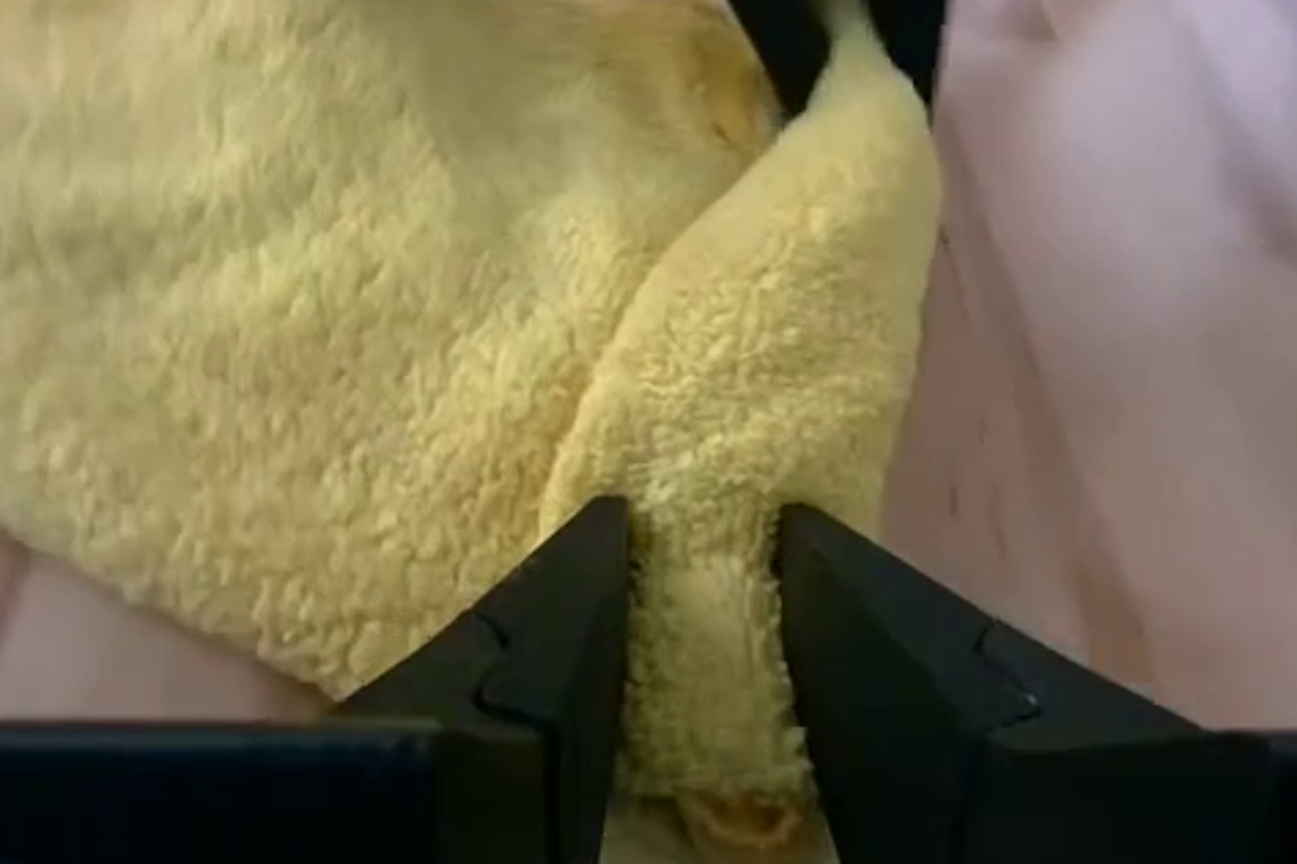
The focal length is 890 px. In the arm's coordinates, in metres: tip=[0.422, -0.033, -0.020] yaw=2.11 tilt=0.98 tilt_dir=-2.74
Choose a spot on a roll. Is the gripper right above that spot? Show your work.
Roll: pixel (752, 415)
Going straight down, the gripper lands at: (717, 550)
Error right in the image ~ 0.002 m
Error up in the image ~ 0.014 m
Image right, in the arm's axes = (cos(yaw), sin(yaw)) = (cos(2.11), sin(2.11)) = (-0.513, 0.858)
Image up, in the arm's axes = (-sin(yaw), cos(yaw)) = (-0.858, -0.513)
Move = error right * image right + error up * image up = 0.002 * (-0.513, 0.858) + 0.014 * (-0.858, -0.513) = (-0.013, -0.005) m
Goal = tip + move = (0.422, -0.033) + (-0.013, -0.005) = (0.409, -0.038) m
Length of the move = sqrt((-0.013)**2 + (-0.005)**2) = 0.014 m
Lined up (within 0.02 m)? 0.014 < 0.02, so yes
